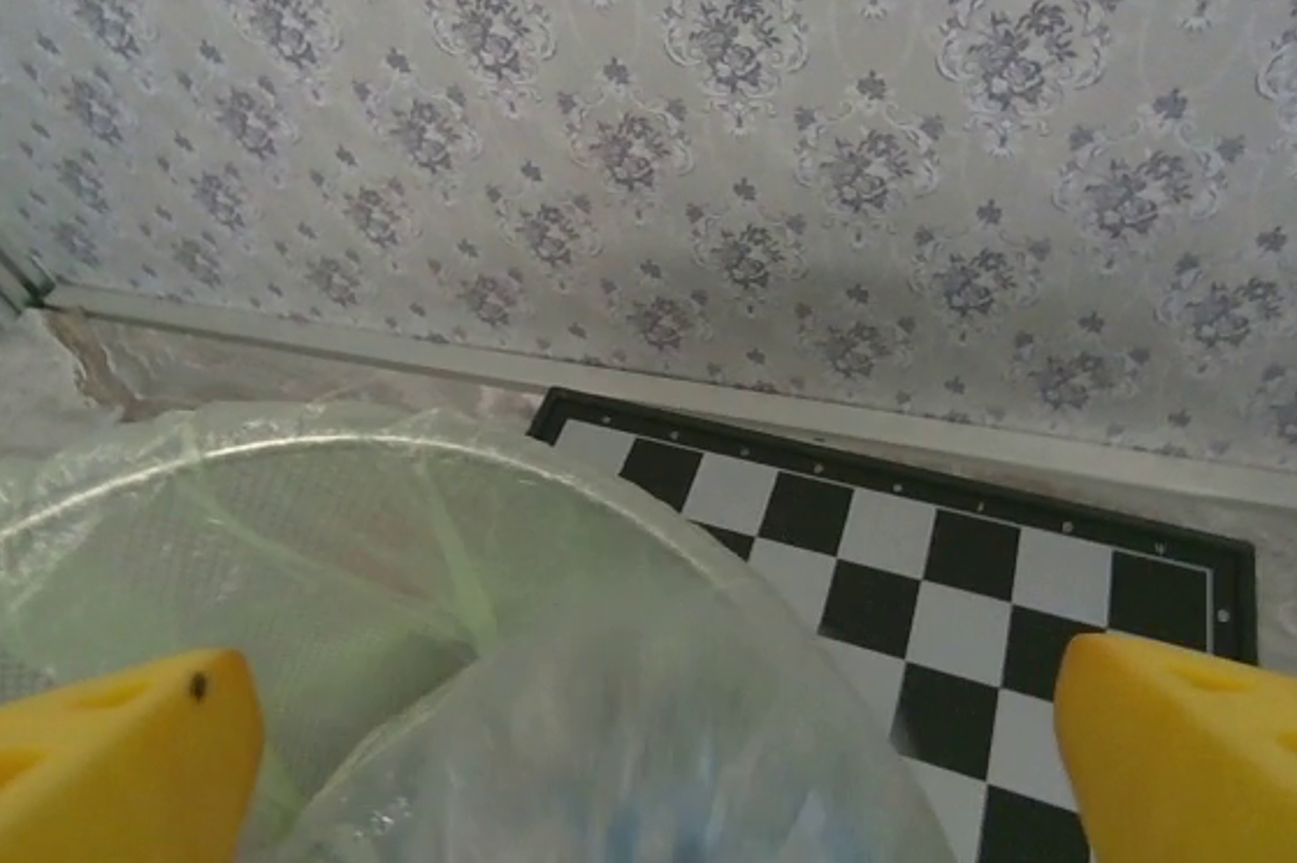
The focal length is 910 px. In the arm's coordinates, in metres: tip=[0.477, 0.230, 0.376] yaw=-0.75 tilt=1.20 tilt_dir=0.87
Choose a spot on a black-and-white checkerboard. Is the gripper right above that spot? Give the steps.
Black-and-white checkerboard: at (901, 553)
Spot straight below the gripper: below the picture
Gap right in the picture ≈ 0.077 m
Gap up in the picture ≈ 0.183 m
Picture right, in the arm's axes = (cos(yaw), sin(yaw)) = (cos(-0.75), sin(-0.75)) = (0.732, -0.682)
Picture up, in the arm's axes = (-sin(yaw), cos(yaw)) = (0.682, 0.732)
Move = gap right · picture right + gap up · picture up = 0.077 · (0.732, -0.682) + 0.183 · (0.682, 0.732) = (0.181, 0.081) m
Goal = tip + move = (0.477, 0.230) + (0.181, 0.081) = (0.658, 0.311) m
Distance to move = √(0.181² + 0.081²) = 0.198 m
Lined up (within 0.02 m)? 0.198 ≥ 0.02, so no
